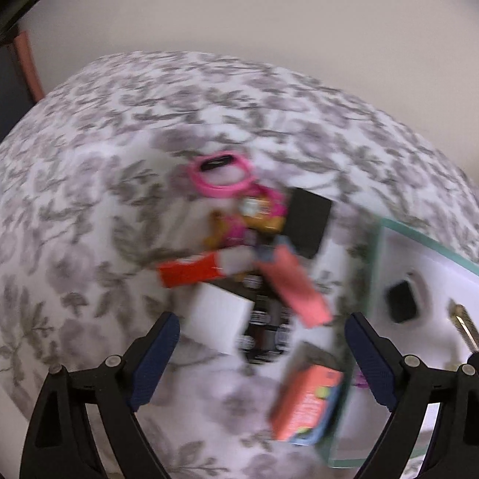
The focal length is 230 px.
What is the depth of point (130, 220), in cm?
19.2
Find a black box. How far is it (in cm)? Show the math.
Location: (307, 221)
Opposite edges: (286, 217), (325, 231)
Span in pixels = sqrt((325 - 286)**2 + (231 - 217)**2) = 41 px
Real span ~ 3.5 cm
Depth = focal length * real span / span in pixels = 230 * 3.5 / 41 = 19.6 cm
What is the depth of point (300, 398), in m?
0.14
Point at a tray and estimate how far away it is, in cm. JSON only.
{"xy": [442, 250], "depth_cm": 19.9}
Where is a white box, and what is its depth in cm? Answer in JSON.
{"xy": [219, 318], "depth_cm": 15.1}
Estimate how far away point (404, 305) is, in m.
0.17
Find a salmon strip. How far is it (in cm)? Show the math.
Location: (294, 289)
Opposite edges: (281, 300), (310, 278)
Span in pixels = sqrt((310 - 281)**2 + (300 - 278)**2) = 36 px
Real span ~ 2.4 cm
Depth = focal length * real span / span in pixels = 230 * 2.4 / 36 = 15.3 cm
